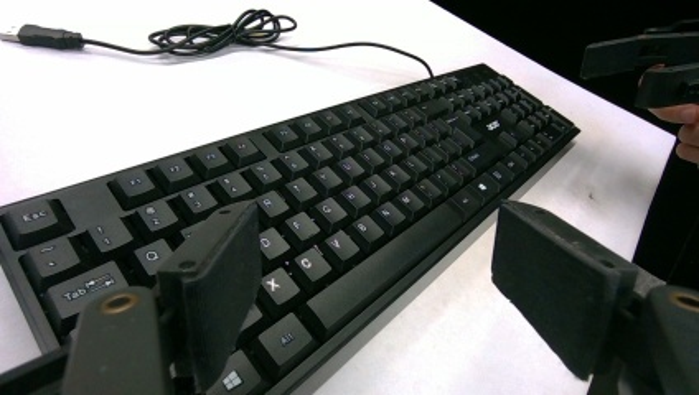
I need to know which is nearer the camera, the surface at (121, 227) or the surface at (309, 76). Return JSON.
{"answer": "surface at (121, 227)"}
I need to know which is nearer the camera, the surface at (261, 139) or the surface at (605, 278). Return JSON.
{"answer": "surface at (605, 278)"}
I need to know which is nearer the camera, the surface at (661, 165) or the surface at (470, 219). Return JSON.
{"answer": "surface at (470, 219)"}
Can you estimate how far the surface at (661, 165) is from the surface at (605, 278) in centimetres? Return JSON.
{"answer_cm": 45.1}
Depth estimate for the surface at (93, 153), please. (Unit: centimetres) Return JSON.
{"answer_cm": 19.5}
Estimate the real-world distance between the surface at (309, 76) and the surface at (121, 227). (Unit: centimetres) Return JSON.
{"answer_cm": 21.3}
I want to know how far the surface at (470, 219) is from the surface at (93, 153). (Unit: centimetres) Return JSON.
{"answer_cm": 22.1}
